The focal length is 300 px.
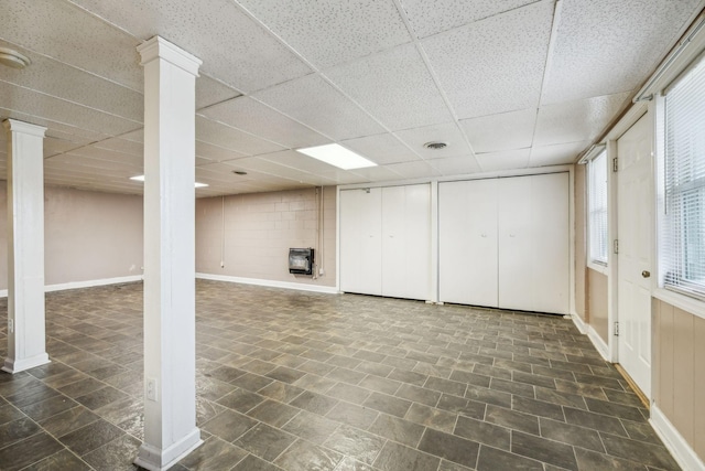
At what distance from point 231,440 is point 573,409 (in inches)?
97.2

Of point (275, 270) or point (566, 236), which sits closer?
point (566, 236)

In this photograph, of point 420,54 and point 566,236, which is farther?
point 566,236

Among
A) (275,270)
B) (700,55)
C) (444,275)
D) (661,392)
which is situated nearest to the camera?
(700,55)

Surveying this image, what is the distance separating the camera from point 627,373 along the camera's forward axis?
9.00 ft

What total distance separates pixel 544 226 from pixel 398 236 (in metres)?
2.59

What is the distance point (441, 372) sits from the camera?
114 inches

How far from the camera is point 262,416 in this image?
2.17m

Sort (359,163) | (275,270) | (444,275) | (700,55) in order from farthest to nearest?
(275,270)
(444,275)
(359,163)
(700,55)

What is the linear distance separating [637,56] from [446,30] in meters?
1.29

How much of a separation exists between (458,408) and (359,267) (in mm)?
4462

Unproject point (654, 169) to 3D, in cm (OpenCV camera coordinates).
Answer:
(205, -45, 202)

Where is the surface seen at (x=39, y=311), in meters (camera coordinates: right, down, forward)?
(-3.21, 0.78, 3.04)

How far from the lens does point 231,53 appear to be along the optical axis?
1830 millimetres

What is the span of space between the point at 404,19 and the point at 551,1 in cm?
69

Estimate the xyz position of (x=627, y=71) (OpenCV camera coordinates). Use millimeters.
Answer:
(1869, -1116, 2020)

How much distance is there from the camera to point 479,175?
5387 millimetres

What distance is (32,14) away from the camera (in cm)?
149

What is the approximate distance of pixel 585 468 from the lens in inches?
66.1

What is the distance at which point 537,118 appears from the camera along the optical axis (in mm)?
2881

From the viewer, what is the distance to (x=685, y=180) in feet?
5.82

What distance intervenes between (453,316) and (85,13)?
518 cm
